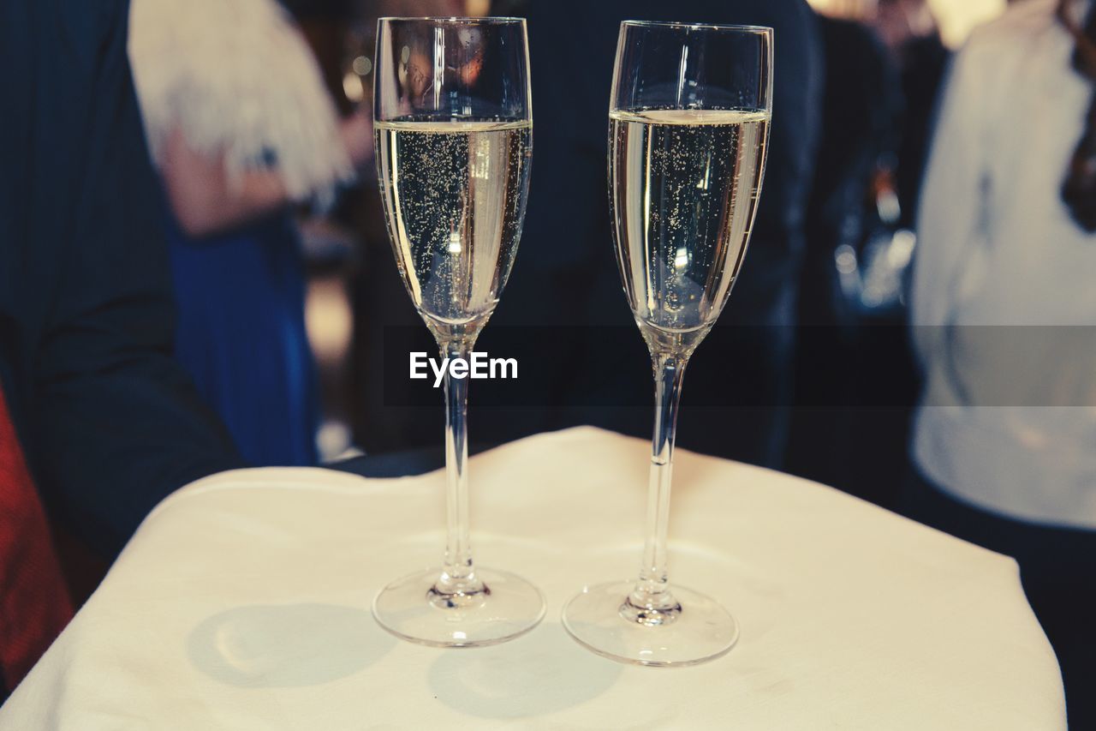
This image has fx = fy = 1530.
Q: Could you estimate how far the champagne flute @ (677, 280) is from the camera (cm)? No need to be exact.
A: 53
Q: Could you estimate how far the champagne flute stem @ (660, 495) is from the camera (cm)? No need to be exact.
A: 55
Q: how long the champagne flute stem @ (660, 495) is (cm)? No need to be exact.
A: 10
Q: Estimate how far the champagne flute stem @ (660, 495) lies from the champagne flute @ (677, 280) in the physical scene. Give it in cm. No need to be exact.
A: 8
